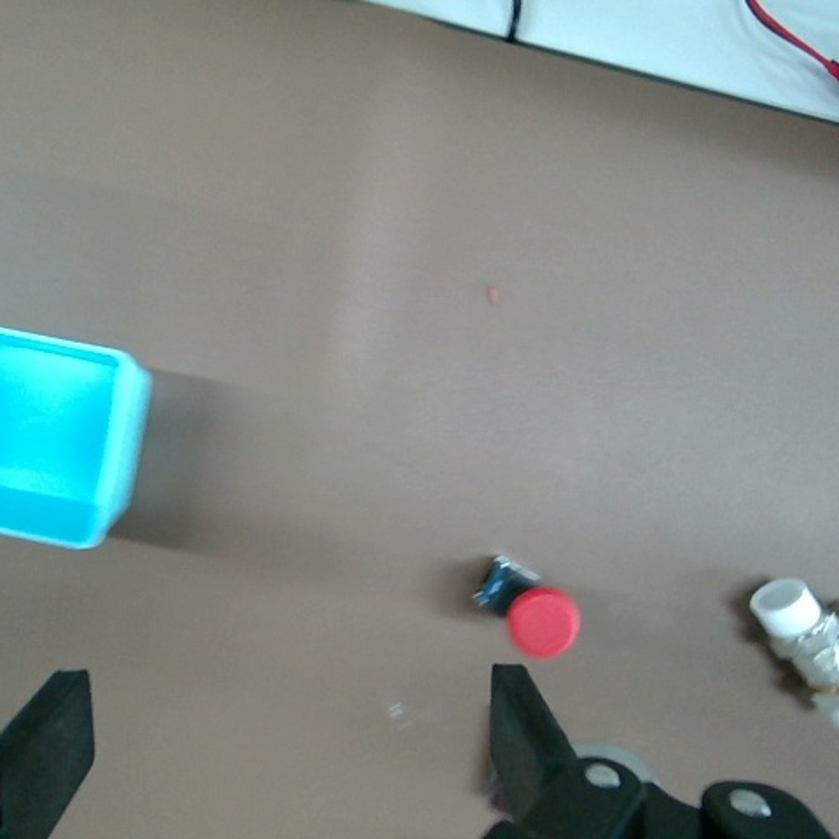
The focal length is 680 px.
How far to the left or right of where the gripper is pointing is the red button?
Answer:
It comes to 12.0 centimeters right.
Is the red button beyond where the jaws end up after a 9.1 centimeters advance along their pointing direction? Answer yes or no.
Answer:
Yes
